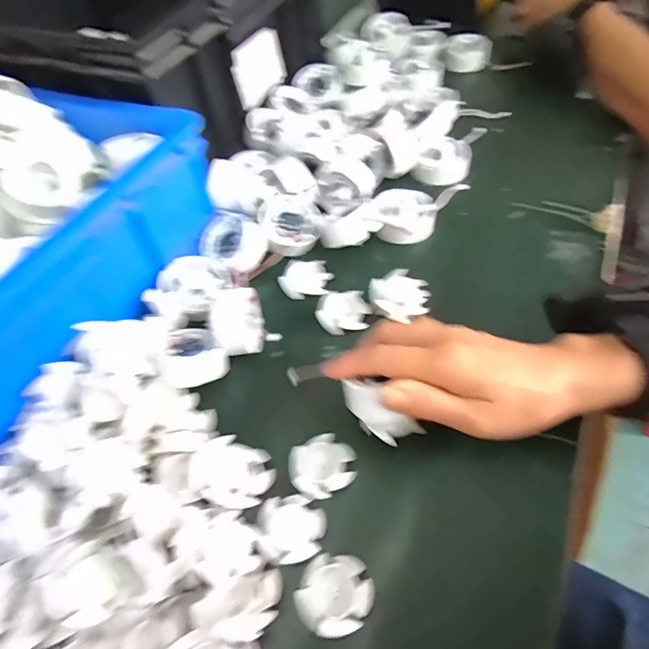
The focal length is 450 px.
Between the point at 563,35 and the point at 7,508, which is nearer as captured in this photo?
the point at 7,508

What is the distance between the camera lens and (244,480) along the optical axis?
0.993ft

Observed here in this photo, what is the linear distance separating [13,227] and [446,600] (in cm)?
44.5

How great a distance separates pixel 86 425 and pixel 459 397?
251 millimetres

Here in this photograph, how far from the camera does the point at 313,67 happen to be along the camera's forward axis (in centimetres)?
57.2

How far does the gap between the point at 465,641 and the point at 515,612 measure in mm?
34

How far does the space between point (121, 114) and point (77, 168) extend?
0.065 meters

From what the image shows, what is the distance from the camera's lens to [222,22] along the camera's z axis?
42.9 cm

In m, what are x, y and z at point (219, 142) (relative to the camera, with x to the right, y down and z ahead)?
(-0.114, -0.198, 0.487)

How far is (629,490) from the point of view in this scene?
926mm

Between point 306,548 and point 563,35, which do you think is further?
point 563,35

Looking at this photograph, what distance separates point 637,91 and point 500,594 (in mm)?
511

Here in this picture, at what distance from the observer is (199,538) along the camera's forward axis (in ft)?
0.884

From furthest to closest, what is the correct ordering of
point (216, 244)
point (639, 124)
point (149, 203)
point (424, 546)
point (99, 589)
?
point (639, 124) > point (216, 244) > point (149, 203) > point (424, 546) > point (99, 589)

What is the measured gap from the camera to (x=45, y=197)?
0.373m

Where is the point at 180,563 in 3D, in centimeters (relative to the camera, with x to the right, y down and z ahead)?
(-8.1, 13.5, 25.4)

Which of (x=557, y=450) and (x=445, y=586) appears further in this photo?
(x=557, y=450)

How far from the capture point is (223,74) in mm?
472

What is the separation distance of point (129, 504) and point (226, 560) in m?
0.071

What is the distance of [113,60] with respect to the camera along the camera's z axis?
15.06 inches

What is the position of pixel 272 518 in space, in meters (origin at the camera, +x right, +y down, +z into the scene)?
(-0.034, 0.127, 0.294)

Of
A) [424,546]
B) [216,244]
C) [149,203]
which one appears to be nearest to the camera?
[424,546]

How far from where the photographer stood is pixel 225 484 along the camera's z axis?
0.975 feet
